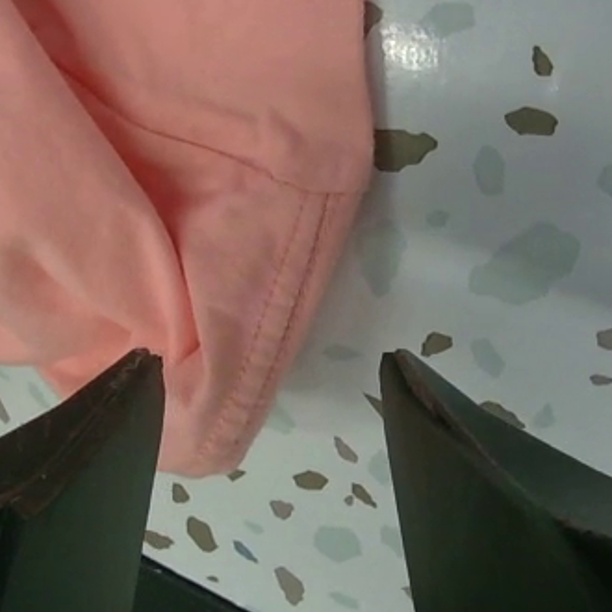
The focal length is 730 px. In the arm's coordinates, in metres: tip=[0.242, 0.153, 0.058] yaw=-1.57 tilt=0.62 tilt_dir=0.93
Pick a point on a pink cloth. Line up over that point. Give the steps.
Pink cloth: at (21, 97)
Where the gripper would land: (370, 259)
Offset right in the image ≈ -0.084 m
Offset up in the image ≈ 0.038 m
Image right, in the arm's axes = (cos(yaw), sin(yaw)) = (cos(-1.57), sin(-1.57)) = (0.001, -1.000)
Image up, in the arm's axes = (-sin(yaw), cos(yaw)) = (1.000, 0.001)
Move = offset right · image right + offset up · image up = -0.084 · (0.001, -1.000) + 0.038 · (1.000, 0.001) = (0.038, 0.084) m
Target = tip + move = (0.242, 0.153) + (0.038, 0.084) = (0.280, 0.237) m
Length of the move = √(0.038² + 0.084²) = 0.092 m
Lined up before the move (within 0.02 m)? 0.092 ≥ 0.02, so no
